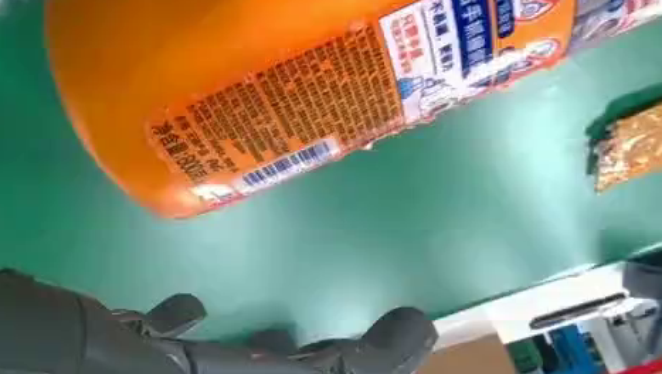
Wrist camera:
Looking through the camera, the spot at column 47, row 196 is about 29.1 cm away.
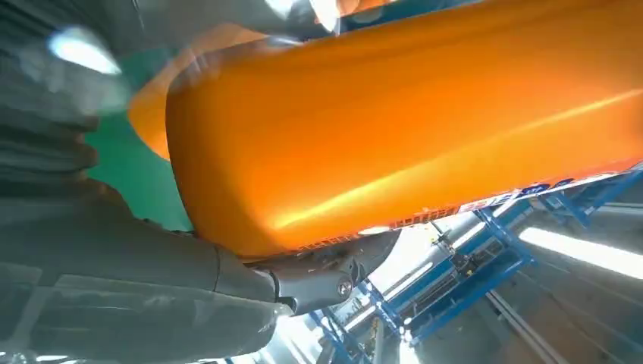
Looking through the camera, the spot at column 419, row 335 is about 256.0 cm away.
